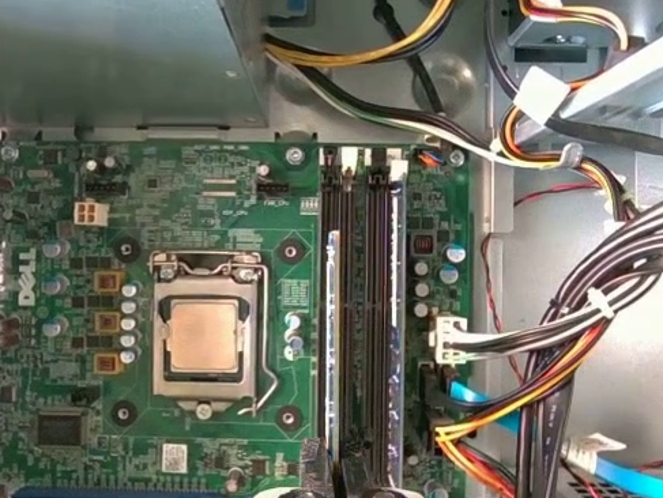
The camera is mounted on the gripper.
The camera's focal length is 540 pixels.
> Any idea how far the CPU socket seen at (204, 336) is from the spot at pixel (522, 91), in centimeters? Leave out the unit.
16.0
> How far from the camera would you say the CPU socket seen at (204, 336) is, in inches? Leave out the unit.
9.4
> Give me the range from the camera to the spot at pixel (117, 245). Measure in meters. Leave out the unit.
0.243
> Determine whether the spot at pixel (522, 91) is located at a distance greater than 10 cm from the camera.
yes
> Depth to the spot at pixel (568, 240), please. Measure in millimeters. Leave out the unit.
266
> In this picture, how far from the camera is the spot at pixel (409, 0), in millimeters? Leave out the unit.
261
